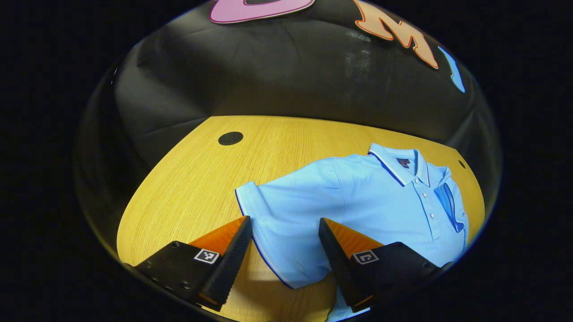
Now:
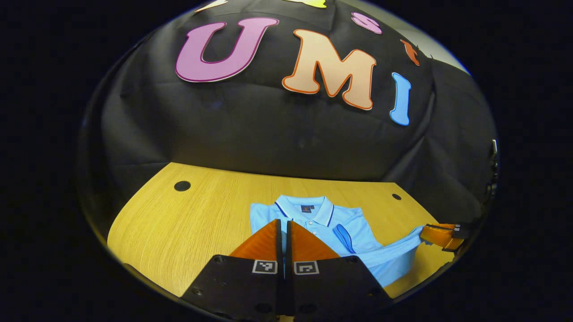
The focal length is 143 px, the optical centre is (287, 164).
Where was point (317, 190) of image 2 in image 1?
[401, 143]
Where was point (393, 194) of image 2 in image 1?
[459, 161]
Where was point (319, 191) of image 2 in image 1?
[404, 145]
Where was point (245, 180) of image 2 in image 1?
[320, 128]
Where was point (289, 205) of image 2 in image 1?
[387, 156]
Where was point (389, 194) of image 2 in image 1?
[456, 160]
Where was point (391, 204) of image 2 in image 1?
[460, 171]
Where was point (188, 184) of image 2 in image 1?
[239, 135]
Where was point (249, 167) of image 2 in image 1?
[323, 113]
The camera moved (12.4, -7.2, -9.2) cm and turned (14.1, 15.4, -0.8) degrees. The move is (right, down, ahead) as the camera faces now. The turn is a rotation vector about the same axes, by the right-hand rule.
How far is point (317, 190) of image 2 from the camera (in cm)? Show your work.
In image 1: (401, 143)
Lens distortion: too large to triangulate
Depth ≈ 47.7 cm
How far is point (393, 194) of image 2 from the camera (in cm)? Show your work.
In image 1: (459, 161)
Lens distortion: too large to triangulate
Depth ≈ 47.9 cm
